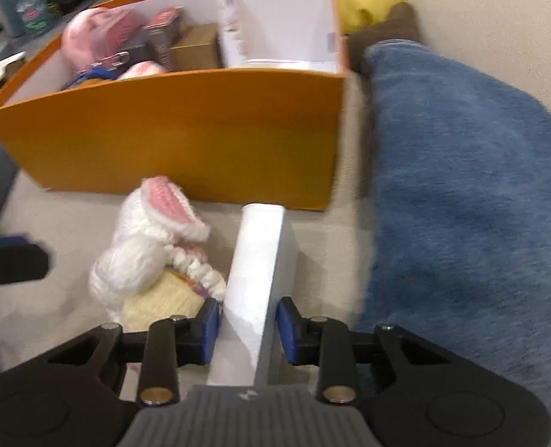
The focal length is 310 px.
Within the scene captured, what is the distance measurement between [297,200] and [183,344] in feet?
0.471

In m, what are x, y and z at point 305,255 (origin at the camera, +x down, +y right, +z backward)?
(0.021, 0.020, -0.206)

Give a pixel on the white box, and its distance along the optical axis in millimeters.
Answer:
[259,267], 126 millimeters

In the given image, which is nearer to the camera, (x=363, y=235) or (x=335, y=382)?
(x=335, y=382)

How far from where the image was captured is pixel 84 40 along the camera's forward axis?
0.231 meters

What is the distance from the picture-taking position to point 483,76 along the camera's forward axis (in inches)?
6.85

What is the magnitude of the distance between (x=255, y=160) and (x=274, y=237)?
0.229 feet

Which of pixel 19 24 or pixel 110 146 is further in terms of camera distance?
pixel 19 24

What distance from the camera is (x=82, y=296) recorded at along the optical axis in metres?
0.198

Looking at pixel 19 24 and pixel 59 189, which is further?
pixel 19 24

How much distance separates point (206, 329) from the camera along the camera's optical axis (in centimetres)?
9.6

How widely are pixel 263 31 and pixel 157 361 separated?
0.330 m

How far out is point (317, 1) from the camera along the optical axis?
250 mm

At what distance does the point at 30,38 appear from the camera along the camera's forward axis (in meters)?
1.724

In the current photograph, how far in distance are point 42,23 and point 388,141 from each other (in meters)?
3.044

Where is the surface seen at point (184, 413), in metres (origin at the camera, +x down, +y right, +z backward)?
(0.035, -0.016, -0.047)

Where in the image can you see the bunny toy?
[155,251]

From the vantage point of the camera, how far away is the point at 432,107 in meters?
0.170

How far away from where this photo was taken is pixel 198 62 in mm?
276
